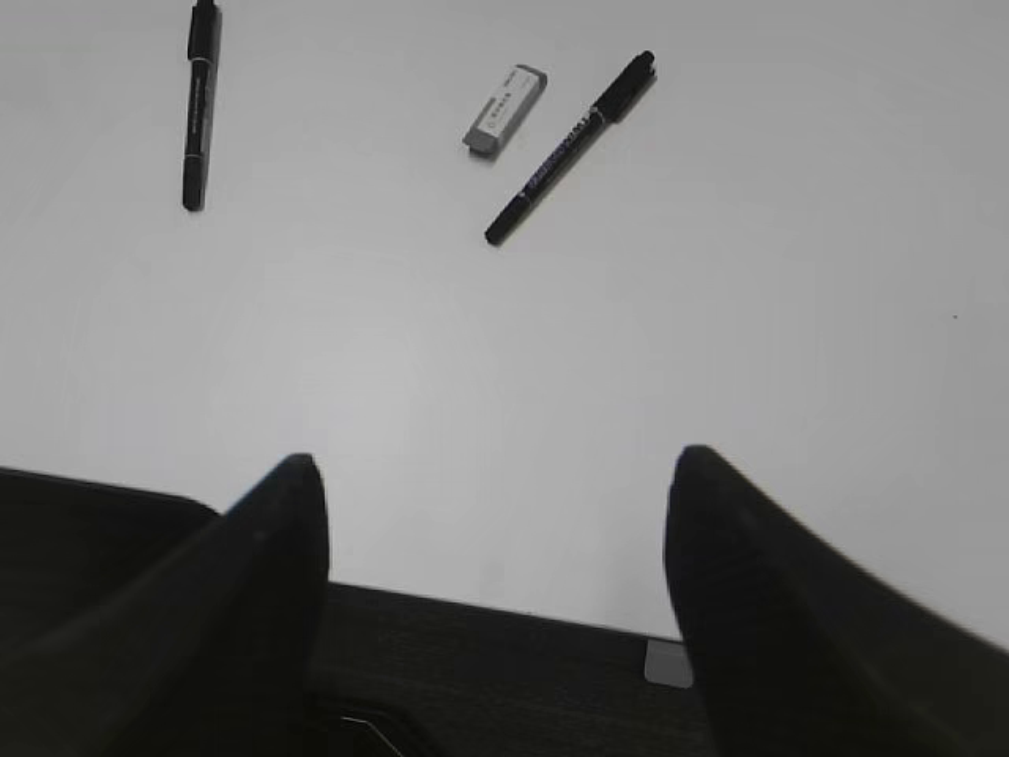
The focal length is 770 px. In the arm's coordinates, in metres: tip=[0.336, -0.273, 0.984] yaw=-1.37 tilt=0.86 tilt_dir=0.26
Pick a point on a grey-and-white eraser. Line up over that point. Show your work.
Grey-and-white eraser: at (510, 103)
Going straight down, the gripper lands at: (525, 626)
Gap right in the picture ~ -0.002 m
Gap up in the picture ~ 0.249 m
Picture right, in the arm's axes = (cos(yaw), sin(yaw)) = (cos(-1.37), sin(-1.37)) = (0.199, -0.980)
Picture up, in the arm's axes = (-sin(yaw), cos(yaw)) = (0.980, 0.199)
Move = gap right * picture right + gap up * picture up = -0.002 * (0.199, -0.980) + 0.249 * (0.980, 0.199) = (0.244, 0.052) m
Goal = tip + move = (0.336, -0.273) + (0.244, 0.052) = (0.580, -0.221) m
Distance to move = sqrt(0.244**2 + 0.052**2) = 0.249 m
Already lined up (within 0.02 m)? 0.249 >= 0.02, so no
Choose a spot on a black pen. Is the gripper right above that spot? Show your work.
Black pen: at (610, 106)
Going straight down, the gripper lands at: (525, 626)
Gap right in the picture ~ 0.049 m
Gap up in the picture ~ 0.247 m
Picture right, in the arm's axes = (cos(yaw), sin(yaw)) = (cos(-1.37), sin(-1.37)) = (0.199, -0.980)
Picture up, in the arm's axes = (-sin(yaw), cos(yaw)) = (0.980, 0.199)
Move = gap right * picture right + gap up * picture up = 0.049 * (0.199, -0.980) + 0.247 * (0.980, 0.199) = (0.252, 0.001) m
Goal = tip + move = (0.336, -0.273) + (0.252, 0.001) = (0.588, -0.272) m
Distance to move = sqrt(0.252**2 + 0.001**2) = 0.252 m
Lined up (within 0.02 m)? 0.252 >= 0.02, so no
